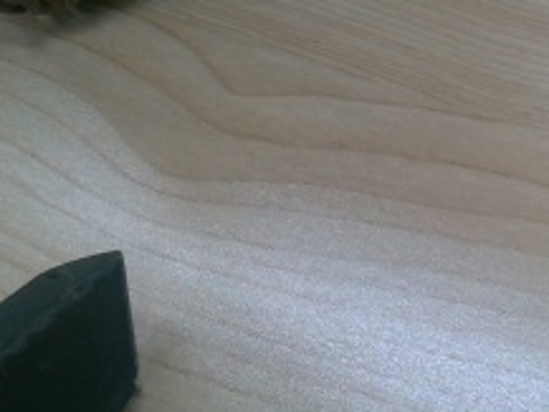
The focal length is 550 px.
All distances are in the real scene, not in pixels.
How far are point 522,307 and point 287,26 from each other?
85 millimetres

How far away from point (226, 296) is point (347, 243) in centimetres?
2.5

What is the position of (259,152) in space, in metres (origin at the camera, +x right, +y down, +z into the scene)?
(-0.003, -0.011, 0.119)

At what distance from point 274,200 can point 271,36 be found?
1.79 inches

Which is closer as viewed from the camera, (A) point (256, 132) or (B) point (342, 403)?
(B) point (342, 403)

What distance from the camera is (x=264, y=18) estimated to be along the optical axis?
13.8 cm

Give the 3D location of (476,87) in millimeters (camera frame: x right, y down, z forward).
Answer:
(46, -27, 120)

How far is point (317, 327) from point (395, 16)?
8.0 centimetres

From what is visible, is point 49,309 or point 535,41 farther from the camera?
point 535,41

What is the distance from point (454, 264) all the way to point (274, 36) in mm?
70

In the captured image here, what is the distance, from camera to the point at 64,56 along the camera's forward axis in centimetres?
14.0

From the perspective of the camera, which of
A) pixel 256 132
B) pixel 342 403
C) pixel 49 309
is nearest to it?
pixel 49 309

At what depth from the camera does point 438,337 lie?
0.094m

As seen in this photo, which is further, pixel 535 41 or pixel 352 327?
pixel 535 41

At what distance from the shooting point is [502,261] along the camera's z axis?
10.0cm

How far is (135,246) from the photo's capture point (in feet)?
0.366

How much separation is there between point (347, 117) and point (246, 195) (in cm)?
2.8

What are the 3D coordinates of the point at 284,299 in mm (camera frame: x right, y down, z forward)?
(2, 17, 102)

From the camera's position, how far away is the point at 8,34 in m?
0.146

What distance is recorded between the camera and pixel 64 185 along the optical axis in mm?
121

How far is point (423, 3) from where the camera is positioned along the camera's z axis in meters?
0.135

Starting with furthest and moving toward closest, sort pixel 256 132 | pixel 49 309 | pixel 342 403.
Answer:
pixel 256 132
pixel 342 403
pixel 49 309

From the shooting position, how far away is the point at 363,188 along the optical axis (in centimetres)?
11.1
